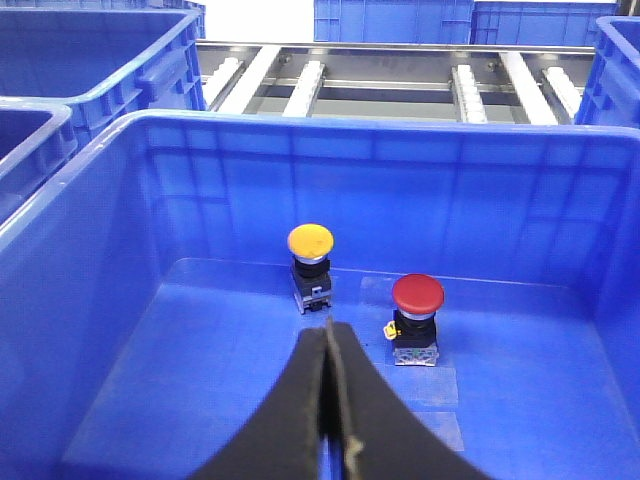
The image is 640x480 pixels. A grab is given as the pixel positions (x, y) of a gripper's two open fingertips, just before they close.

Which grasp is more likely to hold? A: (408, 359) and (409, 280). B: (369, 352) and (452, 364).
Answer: A

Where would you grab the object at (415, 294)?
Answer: [[377, 311], [453, 324]]

